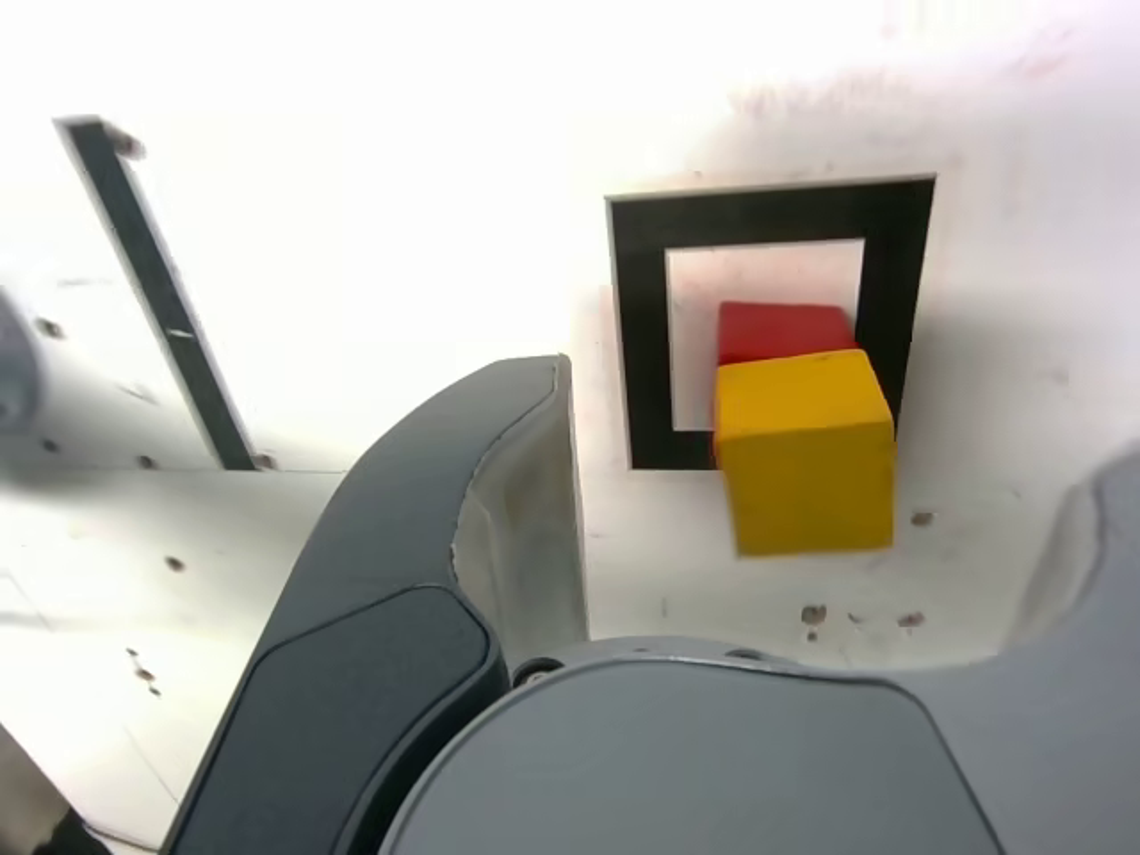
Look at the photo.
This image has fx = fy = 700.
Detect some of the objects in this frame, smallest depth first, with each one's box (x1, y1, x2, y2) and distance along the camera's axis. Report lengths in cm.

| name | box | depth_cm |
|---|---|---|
| yellow cube | [714, 349, 896, 556] | 17.5 |
| red cube | [716, 301, 859, 367] | 21.8 |

